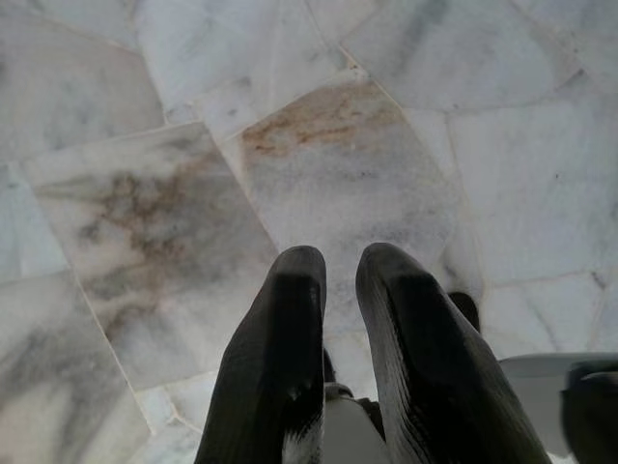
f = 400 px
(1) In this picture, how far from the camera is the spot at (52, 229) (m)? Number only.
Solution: 0.686
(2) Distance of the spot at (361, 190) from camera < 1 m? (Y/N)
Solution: Y
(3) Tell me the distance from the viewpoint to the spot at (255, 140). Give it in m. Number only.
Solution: 0.710
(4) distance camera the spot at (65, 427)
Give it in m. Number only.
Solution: 0.643
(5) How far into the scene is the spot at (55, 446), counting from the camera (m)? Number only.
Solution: 0.639
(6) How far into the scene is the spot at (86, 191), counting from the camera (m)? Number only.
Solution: 0.697
